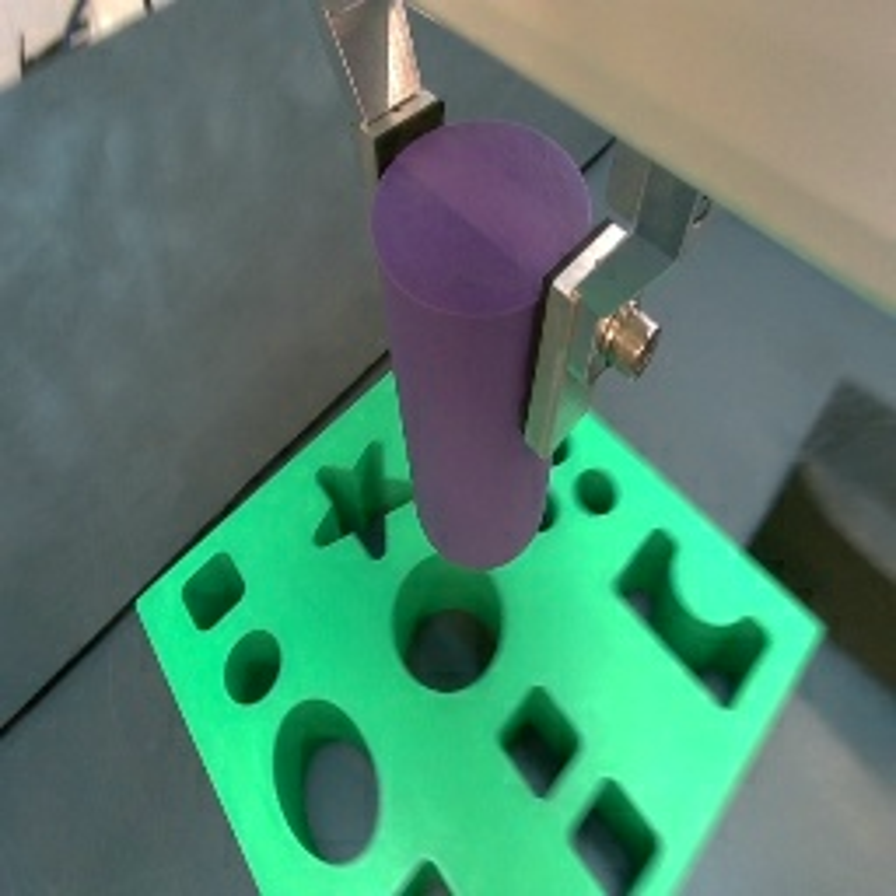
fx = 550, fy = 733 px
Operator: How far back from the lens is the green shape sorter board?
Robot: 22.7 centimetres
